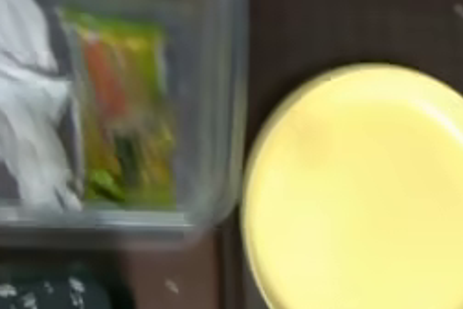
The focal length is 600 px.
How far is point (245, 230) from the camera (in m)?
0.321
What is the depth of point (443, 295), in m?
0.376
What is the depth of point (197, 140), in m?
0.266
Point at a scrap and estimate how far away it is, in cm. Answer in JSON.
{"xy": [15, 85], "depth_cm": 27.9}
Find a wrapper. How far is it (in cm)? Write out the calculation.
Position in the image: (122, 107)
Edges: (79, 113), (167, 104)
Size in the image = √((167 - 79)² + (113 - 104)²) = 88 px
True size ≈ 4.2 cm
Distance from the camera = focal length · true size / size in the image = 600 · 4.2 / 88 = 28.6 cm
